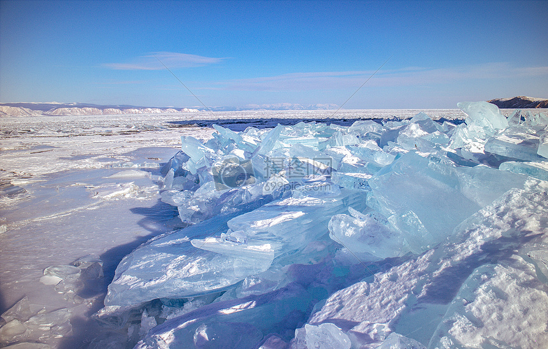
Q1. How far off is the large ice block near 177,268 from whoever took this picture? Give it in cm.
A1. 219.9

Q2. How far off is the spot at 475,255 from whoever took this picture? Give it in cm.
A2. 173.6

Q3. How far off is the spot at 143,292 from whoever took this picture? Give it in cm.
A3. 205.6

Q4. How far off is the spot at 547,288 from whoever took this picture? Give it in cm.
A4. 148.3

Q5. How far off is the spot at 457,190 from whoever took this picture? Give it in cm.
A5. 207.7

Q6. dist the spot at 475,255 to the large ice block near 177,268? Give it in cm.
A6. 183.3

